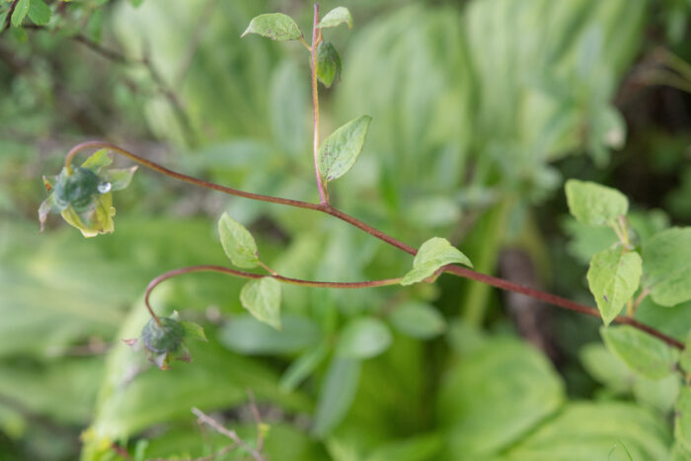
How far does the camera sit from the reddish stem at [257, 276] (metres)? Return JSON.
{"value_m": 0.236}

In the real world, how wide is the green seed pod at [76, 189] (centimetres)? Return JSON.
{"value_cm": 1.1}

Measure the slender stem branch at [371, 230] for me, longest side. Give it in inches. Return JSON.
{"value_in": 6.7}

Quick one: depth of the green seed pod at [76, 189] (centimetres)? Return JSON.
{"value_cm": 20.8}

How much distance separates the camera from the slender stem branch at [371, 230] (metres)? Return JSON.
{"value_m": 0.226}

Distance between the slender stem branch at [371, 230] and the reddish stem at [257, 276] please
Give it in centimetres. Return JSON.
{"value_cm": 3.4}

